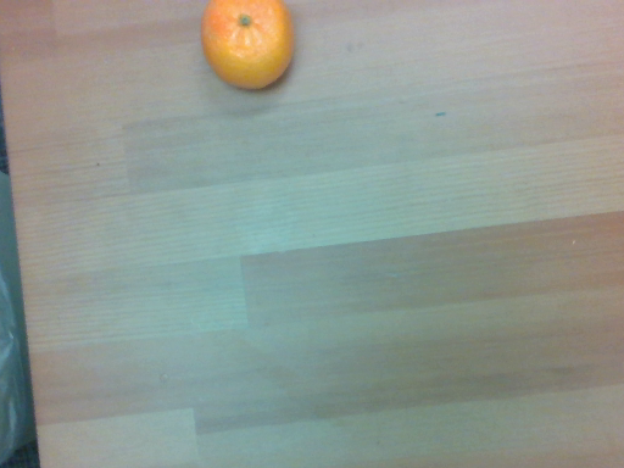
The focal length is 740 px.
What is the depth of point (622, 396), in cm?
41.6
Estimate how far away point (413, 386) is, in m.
0.417
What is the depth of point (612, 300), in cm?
41.8
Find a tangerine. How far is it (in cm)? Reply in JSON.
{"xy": [246, 40], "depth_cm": 39.0}
